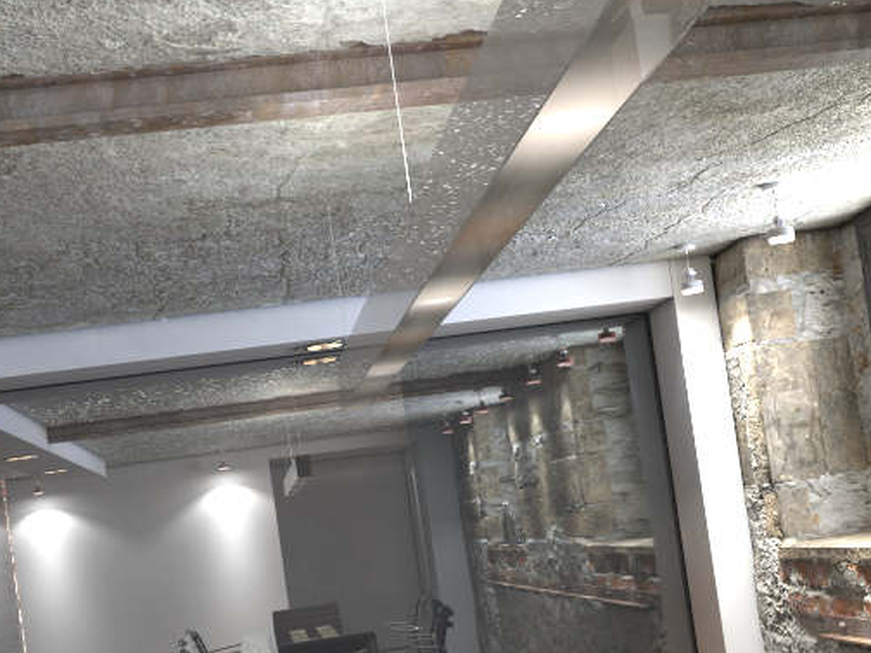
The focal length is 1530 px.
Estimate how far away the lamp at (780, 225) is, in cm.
445.4
